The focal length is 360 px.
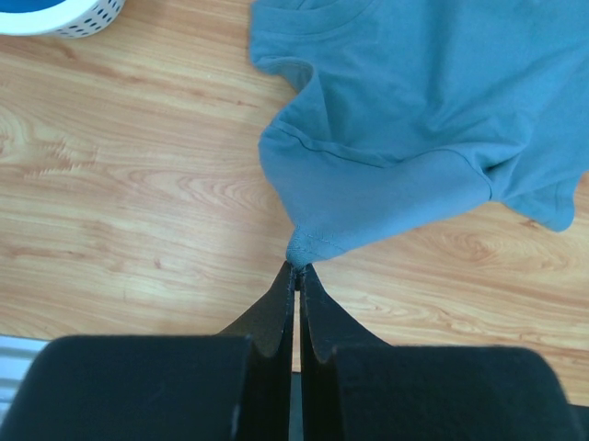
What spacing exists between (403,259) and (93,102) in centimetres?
32.7

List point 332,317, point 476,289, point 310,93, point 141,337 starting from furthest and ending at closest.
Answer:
point 476,289 > point 310,93 > point 332,317 > point 141,337

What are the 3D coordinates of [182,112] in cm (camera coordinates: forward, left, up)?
(32.2, 10.6, 10.0)

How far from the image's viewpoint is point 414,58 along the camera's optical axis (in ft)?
1.093

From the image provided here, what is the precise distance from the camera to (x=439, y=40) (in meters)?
0.328

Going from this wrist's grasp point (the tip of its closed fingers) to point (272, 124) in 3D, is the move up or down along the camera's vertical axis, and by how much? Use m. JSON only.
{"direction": "up", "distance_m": 0.106}

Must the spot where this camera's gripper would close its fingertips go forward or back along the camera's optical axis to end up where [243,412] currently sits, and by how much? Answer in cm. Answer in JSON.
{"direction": "back", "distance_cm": 11.7}

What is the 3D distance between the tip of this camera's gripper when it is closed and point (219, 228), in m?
0.206

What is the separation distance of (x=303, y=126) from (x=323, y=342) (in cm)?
27.3

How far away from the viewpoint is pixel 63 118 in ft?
1.009

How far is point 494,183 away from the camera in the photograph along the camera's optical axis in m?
0.331

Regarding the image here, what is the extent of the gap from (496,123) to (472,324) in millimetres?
215

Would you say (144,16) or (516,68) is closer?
(144,16)

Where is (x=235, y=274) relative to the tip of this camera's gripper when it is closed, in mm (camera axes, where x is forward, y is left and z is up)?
(199, 62, -29)

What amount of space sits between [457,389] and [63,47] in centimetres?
38.3

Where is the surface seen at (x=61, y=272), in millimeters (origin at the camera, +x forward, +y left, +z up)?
(323, 218, -45)

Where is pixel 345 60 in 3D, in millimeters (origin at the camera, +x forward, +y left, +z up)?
(324, -41, 148)

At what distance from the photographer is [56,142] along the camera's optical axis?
309mm

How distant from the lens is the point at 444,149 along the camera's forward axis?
334 millimetres

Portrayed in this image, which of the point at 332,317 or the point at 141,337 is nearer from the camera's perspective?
the point at 141,337

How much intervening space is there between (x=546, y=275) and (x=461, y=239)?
11.7 cm

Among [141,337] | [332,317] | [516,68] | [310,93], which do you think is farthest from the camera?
[516,68]

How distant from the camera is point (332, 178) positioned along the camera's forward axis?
0.307 meters

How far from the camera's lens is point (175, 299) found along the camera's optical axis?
34.2 cm

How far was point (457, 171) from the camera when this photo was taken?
0.315m

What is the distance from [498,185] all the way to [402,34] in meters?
0.166

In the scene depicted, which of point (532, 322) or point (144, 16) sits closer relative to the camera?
point (144, 16)
